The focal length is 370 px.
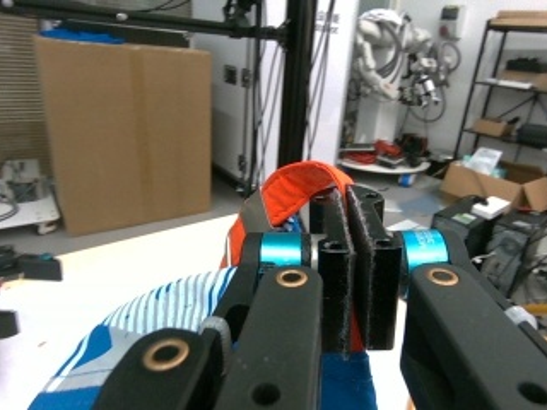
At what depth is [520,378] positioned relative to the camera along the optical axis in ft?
0.151

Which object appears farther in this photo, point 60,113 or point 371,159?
point 371,159

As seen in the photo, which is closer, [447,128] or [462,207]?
[462,207]

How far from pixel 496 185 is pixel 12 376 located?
8.237 ft

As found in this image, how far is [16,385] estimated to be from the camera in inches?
14.86

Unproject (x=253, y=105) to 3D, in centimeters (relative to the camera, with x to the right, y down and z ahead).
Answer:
(-6.6, -35.5, 132.7)

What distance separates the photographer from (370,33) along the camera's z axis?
266.9cm

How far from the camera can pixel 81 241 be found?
1.859m

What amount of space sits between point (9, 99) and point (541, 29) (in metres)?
3.381

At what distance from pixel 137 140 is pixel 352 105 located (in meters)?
1.895

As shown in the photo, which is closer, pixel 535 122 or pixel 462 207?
pixel 462 207

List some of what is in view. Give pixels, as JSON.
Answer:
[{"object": "bag", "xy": [296, 181]}]

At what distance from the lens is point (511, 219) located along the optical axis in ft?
5.120

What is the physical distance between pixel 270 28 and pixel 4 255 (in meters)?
1.161

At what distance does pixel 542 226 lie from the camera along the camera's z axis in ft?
4.935

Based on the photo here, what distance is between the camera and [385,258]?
80mm

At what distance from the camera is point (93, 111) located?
173.6 cm

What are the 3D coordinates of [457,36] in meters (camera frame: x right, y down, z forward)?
(1.532, -1.404, 2.960)
